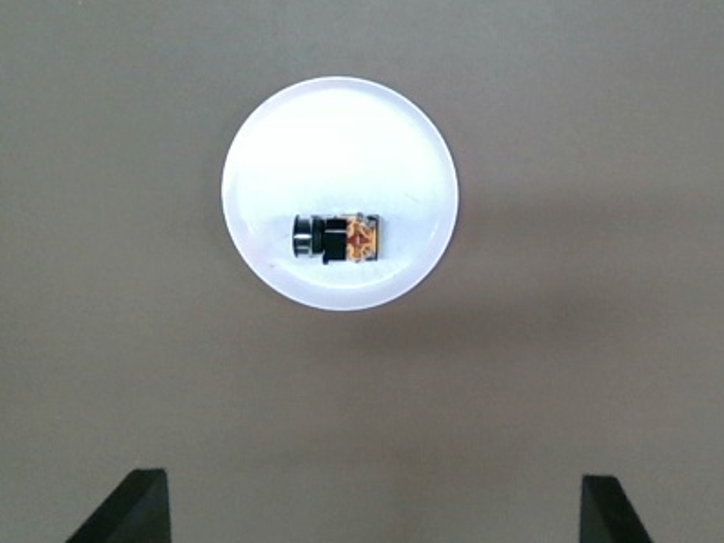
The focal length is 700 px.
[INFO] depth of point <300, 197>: 22.4 inches
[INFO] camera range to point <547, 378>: 23.3 inches
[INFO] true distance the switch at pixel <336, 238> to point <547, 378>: 8.5 inches
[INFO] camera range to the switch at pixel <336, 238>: 21.6 inches
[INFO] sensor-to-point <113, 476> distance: 25.6 inches
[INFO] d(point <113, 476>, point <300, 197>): 12.0 inches
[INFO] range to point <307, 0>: 21.0 inches
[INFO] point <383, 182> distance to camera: 22.0 inches
